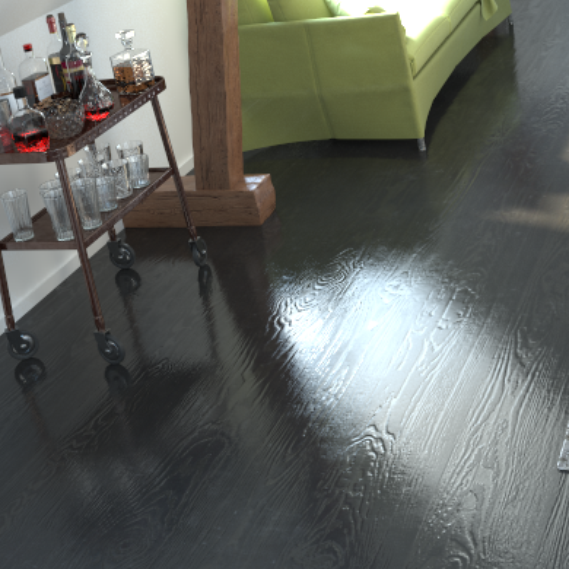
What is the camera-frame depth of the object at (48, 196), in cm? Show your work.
Opposite edges: (57, 178), (57, 231)
Real size across the line of sight ≈ 17.0 cm
Apparent size = 231 − 178 = 53 px
Focal length ≈ 1290 px
Distance from the camera = focal length × real size / apparent size = 1290 × 17.0 / 53 = 413.8 cm
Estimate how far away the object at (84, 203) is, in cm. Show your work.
Opposite edges: (82, 177), (91, 230)
Real size across the line of sight ≈ 17.3 cm
Apparent size = √((91 − 82)² + (230 − 177)²) = 54 px
Distance from the camera = focal length × real size / apparent size = 1290 × 17.3 / 54 = 413.3 cm
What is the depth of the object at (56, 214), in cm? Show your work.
Opposite edges: (48, 182), (68, 241)
Real size across the line of sight ≈ 19.7 cm
Apparent size = √((68 − 48)² + (241 − 182)²) = 62 px
Distance from the camera = focal length × real size / apparent size = 1290 × 19.7 / 62 = 409.9 cm
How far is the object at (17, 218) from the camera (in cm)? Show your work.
Opposite edges: (12, 190), (24, 241)
Real size across the line of sight ≈ 17.0 cm
Apparent size = √((24 − 12)² + (241 − 190)²) = 52 px
Distance from the camera = focal length × real size / apparent size = 1290 × 17.0 / 52 = 421.7 cm
